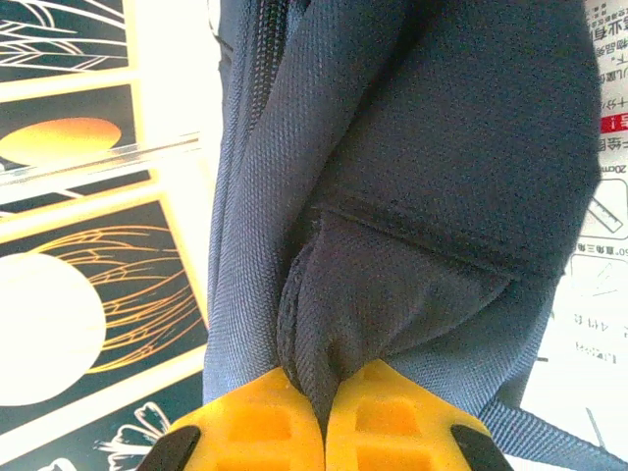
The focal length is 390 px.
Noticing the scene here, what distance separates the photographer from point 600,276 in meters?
0.16

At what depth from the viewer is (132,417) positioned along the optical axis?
0.70m

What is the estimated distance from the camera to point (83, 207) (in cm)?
73.0

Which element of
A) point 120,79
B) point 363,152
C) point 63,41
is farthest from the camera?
point 120,79

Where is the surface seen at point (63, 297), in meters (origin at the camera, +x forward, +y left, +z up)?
(0.693, 0.452, -0.105)

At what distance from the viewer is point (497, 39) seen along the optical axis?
0.318 feet

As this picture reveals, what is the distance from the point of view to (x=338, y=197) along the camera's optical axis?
9.5 centimetres

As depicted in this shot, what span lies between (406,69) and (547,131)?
0.04 metres

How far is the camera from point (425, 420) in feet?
0.21

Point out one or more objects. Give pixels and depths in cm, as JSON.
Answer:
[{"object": "printed sheet", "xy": [607, 196], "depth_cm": 15.1}]

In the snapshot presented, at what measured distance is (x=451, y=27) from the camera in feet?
0.32

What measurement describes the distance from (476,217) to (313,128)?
0.05 m

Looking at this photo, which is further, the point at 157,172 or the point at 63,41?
the point at 157,172

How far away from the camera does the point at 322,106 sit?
0.09 m

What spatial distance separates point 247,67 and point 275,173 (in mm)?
26

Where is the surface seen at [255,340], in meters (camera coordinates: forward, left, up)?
(0.094, 0.014, -0.024)

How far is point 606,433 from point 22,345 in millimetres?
802

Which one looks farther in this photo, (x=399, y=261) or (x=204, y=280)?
(x=204, y=280)
